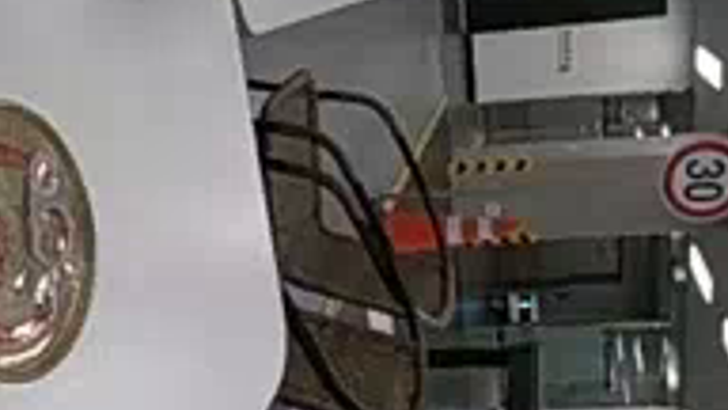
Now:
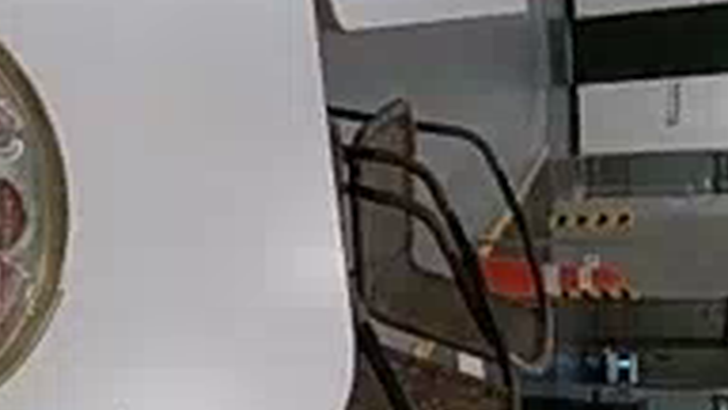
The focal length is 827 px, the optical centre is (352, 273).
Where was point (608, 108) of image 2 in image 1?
[502, 56]
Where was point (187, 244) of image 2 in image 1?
[164, 273]
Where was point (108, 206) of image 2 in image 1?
[111, 257]
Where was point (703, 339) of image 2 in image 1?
[600, 275]
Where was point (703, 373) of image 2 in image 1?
[599, 308]
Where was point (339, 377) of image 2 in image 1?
[275, 358]
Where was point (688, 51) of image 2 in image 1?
[575, 0]
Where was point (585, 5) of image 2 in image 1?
out of view
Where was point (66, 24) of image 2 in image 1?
[78, 128]
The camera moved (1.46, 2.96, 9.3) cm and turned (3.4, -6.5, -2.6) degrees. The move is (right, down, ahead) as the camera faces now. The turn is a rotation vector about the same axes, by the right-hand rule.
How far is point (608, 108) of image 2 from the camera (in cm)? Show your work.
Match in image 1: (502, 56)
Lens distortion: small
Corrected for the turn = (502, 56) rotated by (-3.4, 6.5, 2.6) degrees = (607, 112)
Disparity in y = 112 - 108 = 4 px, too small to triangulate
Depth ≈ 811.1 cm
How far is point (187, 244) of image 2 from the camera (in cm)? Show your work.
Match in image 1: (164, 273)
Lens distortion: small
Corrected for the turn = (164, 273) rotated by (-3.4, 6.5, 2.6) degrees = (259, 315)
Disparity in x = 259 - 187 = 72 px
Pixels from centre = 259 - 352 = -93 px
Depth = (focal length · move right - pixels from centre · move ahead) / disparity = (827 · 1.46 - (-93) · 9.3) / 72 = (1207.42 - (-864.9)) / 72 = 2072.32 / 72 = 28.8 cm
